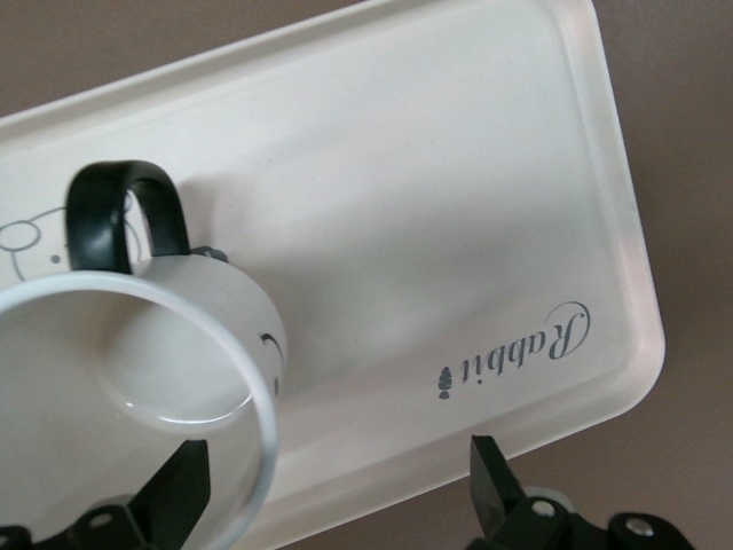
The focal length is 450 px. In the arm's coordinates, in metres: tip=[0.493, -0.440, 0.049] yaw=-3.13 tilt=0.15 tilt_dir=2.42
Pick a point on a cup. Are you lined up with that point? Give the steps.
Cup: at (128, 361)
Where the gripper would land: (336, 387)
Gap right in the picture ≈ -0.095 m
Gap up in the picture ≈ 0.020 m
Picture right, in the arm's axes = (cos(yaw), sin(yaw)) = (cos(-3.13), sin(-3.13)) = (-1.000, -0.012)
Picture up, in the arm's axes = (-sin(yaw), cos(yaw)) = (0.012, -1.000)
Move = gap right · picture right + gap up · picture up = -0.095 · (-1.000, -0.012) + 0.020 · (0.012, -1.000) = (0.095, -0.019) m
Target = tip + move = (0.493, -0.440) + (0.095, -0.019) = (0.588, -0.459) m
Length of the move = √(0.095² + (-0.019)²) = 0.097 m
Lined up (within 0.02 m)? 0.097 ≥ 0.02, so no
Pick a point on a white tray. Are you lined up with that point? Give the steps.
White tray: at (408, 165)
Where the gripper would land: (336, 387)
Gap right in the picture ≈ 0.037 m
Gap up in the picture ≈ 0.105 m
Picture right, in the arm's axes = (cos(yaw), sin(yaw)) = (cos(-3.13), sin(-3.13)) = (-1.000, -0.012)
Picture up, in the arm's axes = (-sin(yaw), cos(yaw)) = (0.012, -1.000)
Move = gap right · picture right + gap up · picture up = 0.037 · (-1.000, -0.012) + 0.105 · (0.012, -1.000) = (-0.036, -0.105) m
Target = tip + move = (0.493, -0.440) + (-0.036, -0.105) = (0.457, -0.545) m
Length of the move = √((-0.036)² + (-0.105)²) = 0.111 m
Lined up (within 0.02 m)? 0.111 ≥ 0.02, so no
